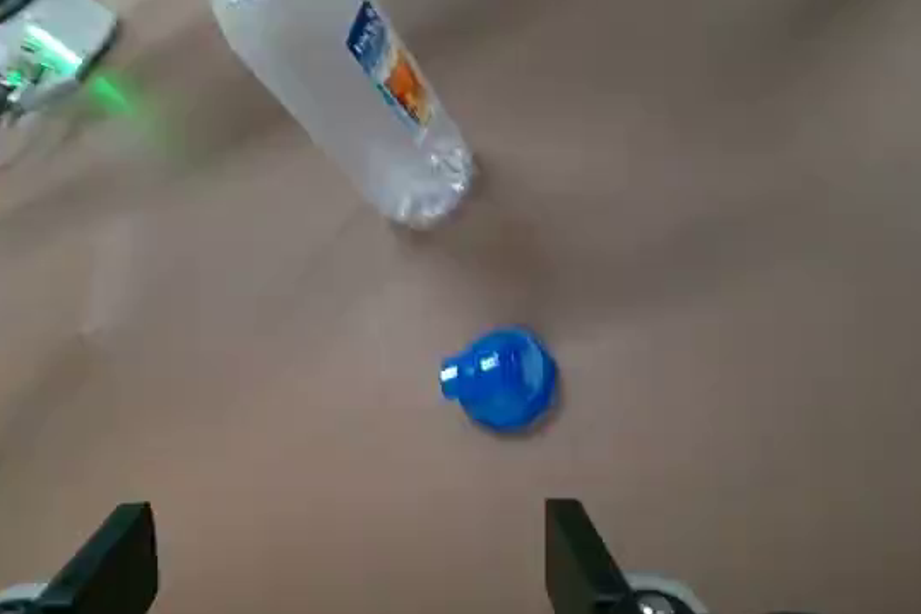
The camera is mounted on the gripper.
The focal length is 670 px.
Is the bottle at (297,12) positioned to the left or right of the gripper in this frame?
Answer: Left
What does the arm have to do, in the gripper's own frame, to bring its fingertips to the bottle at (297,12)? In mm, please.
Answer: Left by 46 millimeters, up by 174 millimeters, forward by 238 millimeters
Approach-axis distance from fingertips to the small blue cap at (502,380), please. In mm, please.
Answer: 241 millimeters
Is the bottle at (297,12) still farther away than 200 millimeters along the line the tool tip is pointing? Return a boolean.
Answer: True
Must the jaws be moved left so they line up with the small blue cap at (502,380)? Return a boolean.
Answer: False
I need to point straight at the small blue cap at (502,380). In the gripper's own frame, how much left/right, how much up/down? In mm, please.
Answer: Right by 74 millimeters, down by 39 millimeters
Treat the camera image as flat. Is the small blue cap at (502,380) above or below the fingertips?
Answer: Above
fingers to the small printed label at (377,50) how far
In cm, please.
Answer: 32.1 centimeters
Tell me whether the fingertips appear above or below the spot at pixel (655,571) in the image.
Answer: Above
